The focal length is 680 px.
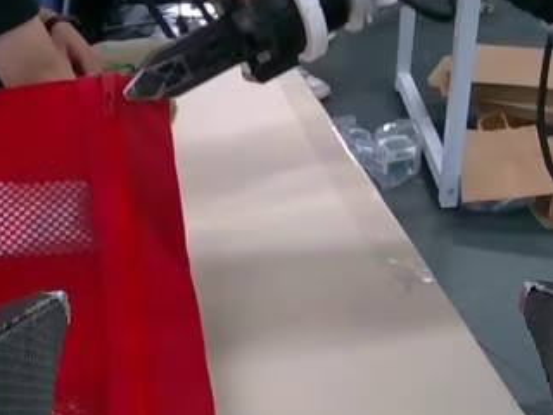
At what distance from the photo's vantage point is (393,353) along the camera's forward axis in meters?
0.367

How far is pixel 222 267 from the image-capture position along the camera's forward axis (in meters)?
0.425

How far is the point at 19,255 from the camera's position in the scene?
355mm

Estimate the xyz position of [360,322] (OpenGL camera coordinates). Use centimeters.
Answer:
(4.8, -6.6, -38.7)

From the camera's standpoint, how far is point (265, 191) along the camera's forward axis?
49.4cm

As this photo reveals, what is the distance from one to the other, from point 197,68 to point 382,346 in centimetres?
18.3

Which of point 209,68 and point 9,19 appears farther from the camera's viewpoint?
point 9,19

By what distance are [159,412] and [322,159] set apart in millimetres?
263

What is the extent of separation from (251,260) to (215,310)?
1.95 inches

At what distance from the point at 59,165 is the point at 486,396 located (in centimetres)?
25.3

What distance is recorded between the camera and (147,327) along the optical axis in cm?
34.8

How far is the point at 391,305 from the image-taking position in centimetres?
39.6

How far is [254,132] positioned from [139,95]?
0.681 feet

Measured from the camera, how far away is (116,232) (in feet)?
1.177

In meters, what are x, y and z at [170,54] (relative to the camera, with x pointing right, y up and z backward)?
(-0.058, 0.082, -0.370)

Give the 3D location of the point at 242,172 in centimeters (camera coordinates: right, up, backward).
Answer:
(-2.6, 2.6, -51.6)

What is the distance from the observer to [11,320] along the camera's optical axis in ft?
0.262

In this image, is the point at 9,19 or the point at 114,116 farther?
the point at 9,19

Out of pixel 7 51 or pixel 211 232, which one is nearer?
pixel 211 232

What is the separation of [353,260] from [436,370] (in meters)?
0.096

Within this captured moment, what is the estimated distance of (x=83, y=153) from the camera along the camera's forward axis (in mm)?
364
